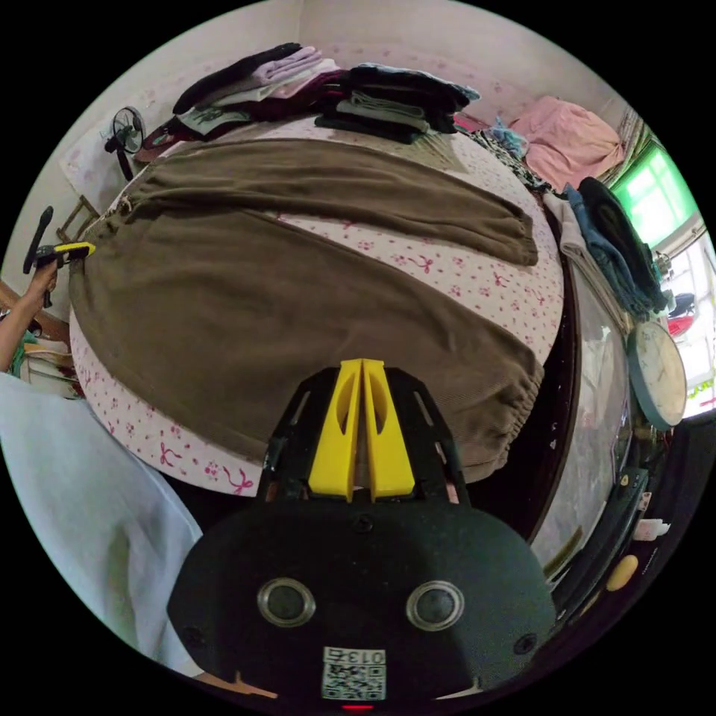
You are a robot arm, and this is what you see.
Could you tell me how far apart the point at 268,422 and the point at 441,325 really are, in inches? 7.9 inches
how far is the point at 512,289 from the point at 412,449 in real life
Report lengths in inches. 12.4 inches
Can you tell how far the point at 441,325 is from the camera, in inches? 8.5 inches
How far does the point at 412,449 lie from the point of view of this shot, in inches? 2.7 inches
